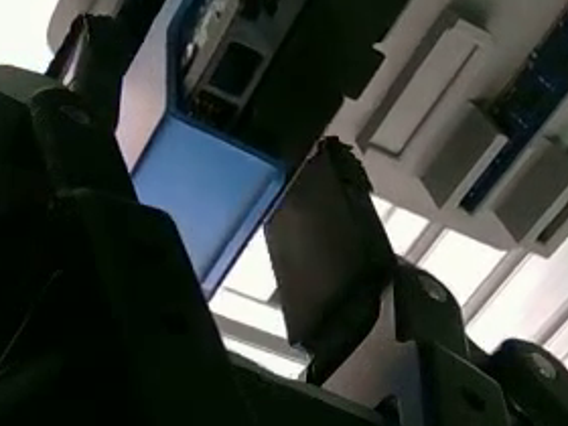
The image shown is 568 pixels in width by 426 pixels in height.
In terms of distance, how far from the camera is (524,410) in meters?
0.116

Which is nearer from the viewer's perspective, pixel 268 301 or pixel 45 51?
pixel 45 51

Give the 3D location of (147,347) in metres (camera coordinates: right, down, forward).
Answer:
(-0.013, 0.013, 0.075)

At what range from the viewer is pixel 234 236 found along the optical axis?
131 millimetres

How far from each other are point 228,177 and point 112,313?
5.1 centimetres

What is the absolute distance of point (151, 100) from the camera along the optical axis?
13.0cm

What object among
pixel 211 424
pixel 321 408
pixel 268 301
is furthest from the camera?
pixel 268 301

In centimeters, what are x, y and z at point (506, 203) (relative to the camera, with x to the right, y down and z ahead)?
(8.4, -0.4, 32.6)

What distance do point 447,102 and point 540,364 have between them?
183 millimetres

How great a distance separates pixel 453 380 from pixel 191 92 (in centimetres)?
5.5

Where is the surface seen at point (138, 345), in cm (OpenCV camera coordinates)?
(-1.4, 1.2, 7.5)

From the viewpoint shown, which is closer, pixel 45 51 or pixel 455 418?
pixel 455 418

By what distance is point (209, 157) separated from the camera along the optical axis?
123mm

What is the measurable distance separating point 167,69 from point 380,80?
0.551 feet

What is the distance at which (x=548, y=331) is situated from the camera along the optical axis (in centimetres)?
38.4

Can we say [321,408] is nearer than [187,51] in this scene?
Yes

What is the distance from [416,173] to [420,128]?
0.85 inches

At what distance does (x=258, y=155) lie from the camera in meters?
0.126

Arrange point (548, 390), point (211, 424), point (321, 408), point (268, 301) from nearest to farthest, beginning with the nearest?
point (211, 424) → point (321, 408) → point (548, 390) → point (268, 301)

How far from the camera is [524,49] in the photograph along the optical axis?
0.294 meters

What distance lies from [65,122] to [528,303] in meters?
0.302

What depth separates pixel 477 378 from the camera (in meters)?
0.103

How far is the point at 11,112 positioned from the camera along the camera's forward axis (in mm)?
108
